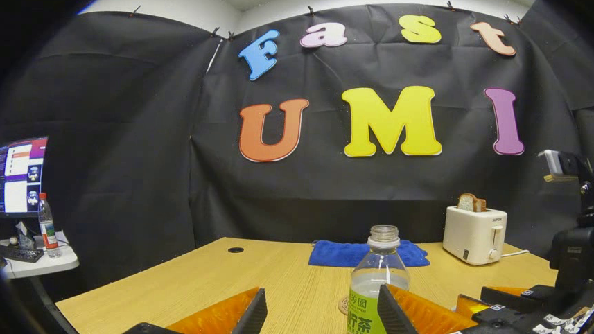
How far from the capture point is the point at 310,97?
81.5 centimetres

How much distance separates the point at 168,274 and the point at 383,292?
0.511 m

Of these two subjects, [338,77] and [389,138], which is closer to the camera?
[389,138]

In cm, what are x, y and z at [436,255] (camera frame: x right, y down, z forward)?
(38.9, 27.0, 47.6)

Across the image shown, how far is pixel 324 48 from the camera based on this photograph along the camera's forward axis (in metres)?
0.833

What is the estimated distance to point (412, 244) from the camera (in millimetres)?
558

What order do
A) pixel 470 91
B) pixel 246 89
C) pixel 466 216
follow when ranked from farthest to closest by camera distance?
pixel 246 89
pixel 470 91
pixel 466 216

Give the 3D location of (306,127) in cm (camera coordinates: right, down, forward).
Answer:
(3.3, -16.3, 78.8)

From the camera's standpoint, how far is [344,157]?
0.719 meters

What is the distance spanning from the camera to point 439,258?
1.467 feet

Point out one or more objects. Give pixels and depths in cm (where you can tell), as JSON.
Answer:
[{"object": "screen", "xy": [19, 176]}, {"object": "bottle", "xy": [371, 299], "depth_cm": 13.9}, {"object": "table", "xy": [208, 278], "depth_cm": 41.5}]

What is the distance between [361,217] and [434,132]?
414 millimetres

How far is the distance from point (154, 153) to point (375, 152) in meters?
0.840

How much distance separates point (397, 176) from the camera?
649 millimetres

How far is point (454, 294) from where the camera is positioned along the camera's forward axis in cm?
26.1

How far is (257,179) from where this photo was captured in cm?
80.8

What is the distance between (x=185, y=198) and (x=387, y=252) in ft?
2.969
